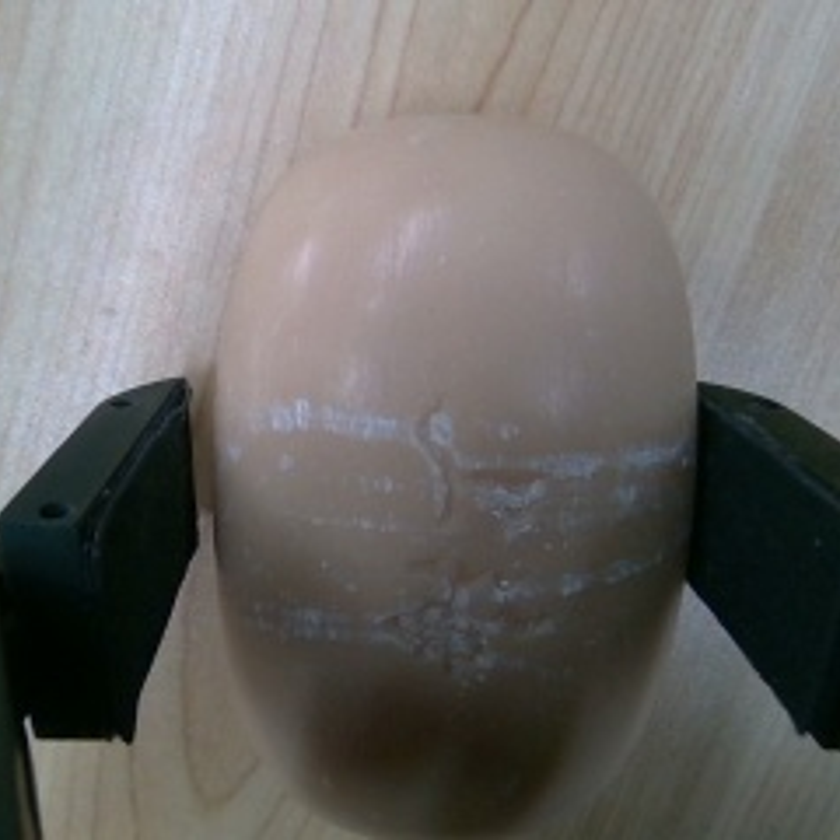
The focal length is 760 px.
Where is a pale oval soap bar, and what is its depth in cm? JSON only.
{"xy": [453, 369], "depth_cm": 7.0}
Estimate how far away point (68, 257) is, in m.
0.104
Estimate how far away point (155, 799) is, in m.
0.121
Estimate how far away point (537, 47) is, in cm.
9.8
